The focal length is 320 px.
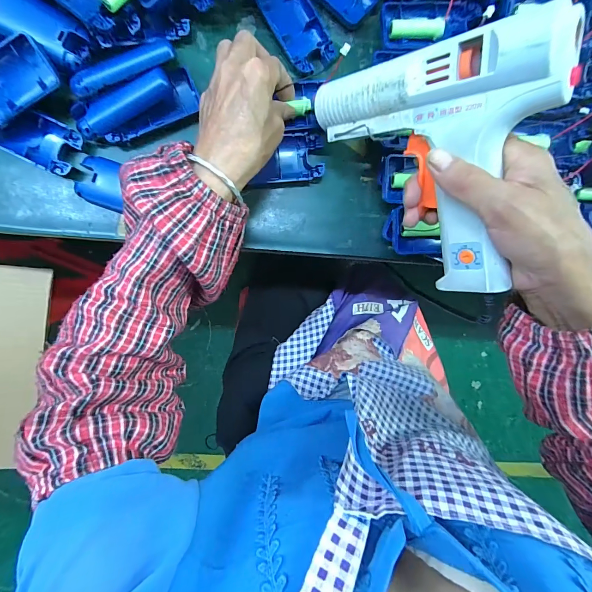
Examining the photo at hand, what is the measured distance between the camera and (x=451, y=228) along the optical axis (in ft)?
0.727

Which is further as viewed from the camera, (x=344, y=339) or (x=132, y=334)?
(x=344, y=339)

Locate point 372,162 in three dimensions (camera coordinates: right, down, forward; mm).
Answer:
(76, -134, 312)

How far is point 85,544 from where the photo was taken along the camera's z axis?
0.571 ft

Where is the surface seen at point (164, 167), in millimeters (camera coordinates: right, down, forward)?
(-90, -89, 211)

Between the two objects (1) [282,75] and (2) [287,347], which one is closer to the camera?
(1) [282,75]

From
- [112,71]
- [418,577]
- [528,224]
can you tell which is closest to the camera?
[528,224]

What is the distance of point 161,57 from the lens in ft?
0.837

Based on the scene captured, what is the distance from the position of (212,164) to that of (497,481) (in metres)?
0.291

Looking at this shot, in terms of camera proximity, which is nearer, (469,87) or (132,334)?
(469,87)

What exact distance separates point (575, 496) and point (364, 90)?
0.354 meters

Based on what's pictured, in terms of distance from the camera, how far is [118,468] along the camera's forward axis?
0.670 feet

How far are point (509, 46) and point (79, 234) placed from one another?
1.146ft

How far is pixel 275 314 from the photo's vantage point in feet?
1.521

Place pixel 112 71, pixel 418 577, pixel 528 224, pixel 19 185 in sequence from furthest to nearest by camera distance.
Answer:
pixel 19 185 > pixel 112 71 > pixel 418 577 > pixel 528 224

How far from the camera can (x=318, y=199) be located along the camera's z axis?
12.36 inches

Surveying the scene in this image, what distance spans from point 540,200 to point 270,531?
0.827 ft

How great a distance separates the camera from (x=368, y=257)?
1.043ft

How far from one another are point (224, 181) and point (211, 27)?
18.9 cm

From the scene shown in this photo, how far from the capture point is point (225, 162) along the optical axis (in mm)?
219

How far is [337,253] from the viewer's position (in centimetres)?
31.4

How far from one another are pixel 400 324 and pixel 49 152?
45.2cm

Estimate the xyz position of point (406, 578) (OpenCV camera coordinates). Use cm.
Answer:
(6.6, 16.9, 20.4)
